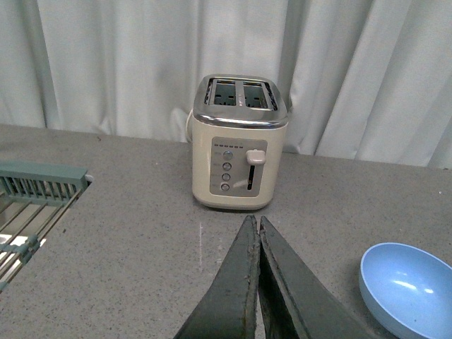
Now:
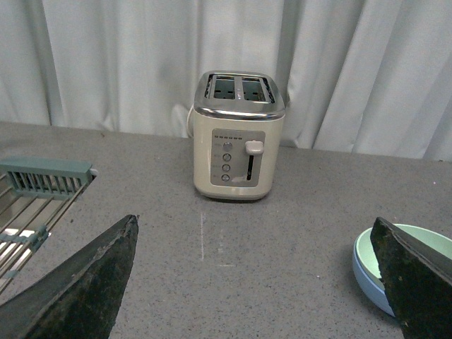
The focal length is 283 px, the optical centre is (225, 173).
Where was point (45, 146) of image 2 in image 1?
[39, 150]
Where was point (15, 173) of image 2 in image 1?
[7, 178]
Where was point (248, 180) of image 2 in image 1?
[248, 190]
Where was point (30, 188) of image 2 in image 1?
[23, 193]
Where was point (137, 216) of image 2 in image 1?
[132, 226]
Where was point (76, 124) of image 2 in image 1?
[72, 127]
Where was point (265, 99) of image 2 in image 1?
[268, 105]
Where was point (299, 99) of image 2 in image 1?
[302, 105]
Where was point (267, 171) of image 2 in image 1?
[268, 181]
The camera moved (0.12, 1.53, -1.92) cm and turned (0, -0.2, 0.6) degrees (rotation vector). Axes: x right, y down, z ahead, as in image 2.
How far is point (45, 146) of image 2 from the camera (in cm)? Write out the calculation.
Same point in image 1: (39, 150)
Lens distortion: small
Without the rotation = (39, 150) rotated by (0, 0.2, -0.6) degrees = (40, 152)
Parallax in y = 152 - 146 = 6 px, too small to triangulate
Depth ≈ 67.8 cm
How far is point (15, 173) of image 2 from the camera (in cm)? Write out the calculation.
Same point in image 1: (7, 178)
Lens distortion: small
Without the rotation = (7, 178) rotated by (0, 0.2, -0.6) degrees = (9, 180)
Parallax in y = 180 - 173 = 7 px, too small to triangulate
Depth ≈ 60.8 cm
